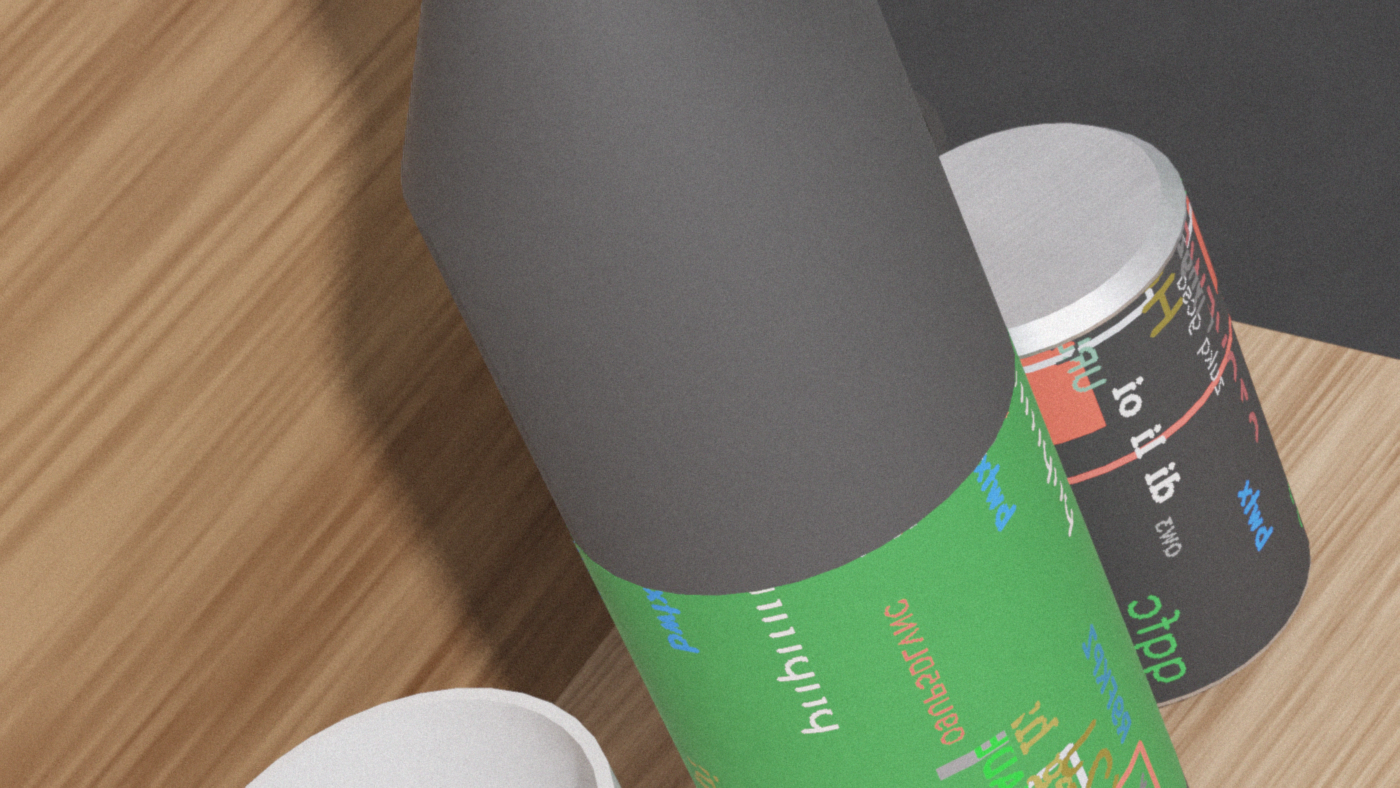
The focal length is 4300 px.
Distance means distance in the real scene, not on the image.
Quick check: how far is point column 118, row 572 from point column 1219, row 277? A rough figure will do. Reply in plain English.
The straight-line distance between point column 118, row 572 and point column 1219, row 277 is 1684 mm.
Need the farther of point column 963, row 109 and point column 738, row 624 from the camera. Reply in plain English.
Of point column 963, row 109 and point column 738, row 624, the one sitting further away is point column 963, row 109.
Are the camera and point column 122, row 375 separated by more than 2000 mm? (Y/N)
N
